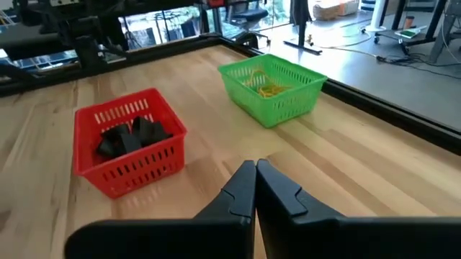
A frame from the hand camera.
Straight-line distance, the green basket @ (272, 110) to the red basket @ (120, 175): 0.20 m.
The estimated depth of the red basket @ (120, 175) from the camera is 0.24 m.
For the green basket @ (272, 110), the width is 0.16 m.
